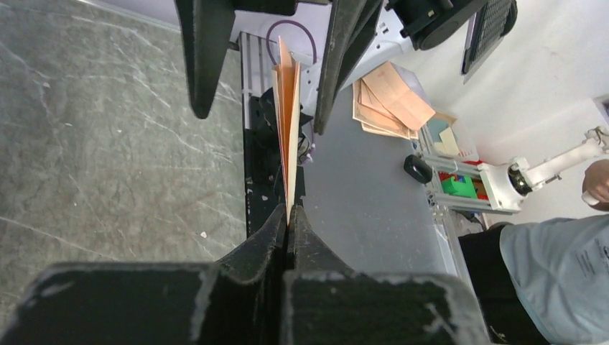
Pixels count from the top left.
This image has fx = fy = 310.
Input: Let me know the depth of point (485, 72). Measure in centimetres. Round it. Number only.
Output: 135
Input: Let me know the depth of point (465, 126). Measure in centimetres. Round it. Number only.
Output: 159
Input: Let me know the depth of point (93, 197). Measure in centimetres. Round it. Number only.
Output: 45
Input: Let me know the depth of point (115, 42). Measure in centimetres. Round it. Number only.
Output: 57
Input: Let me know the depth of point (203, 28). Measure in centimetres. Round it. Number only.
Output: 14
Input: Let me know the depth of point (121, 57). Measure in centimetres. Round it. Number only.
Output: 56
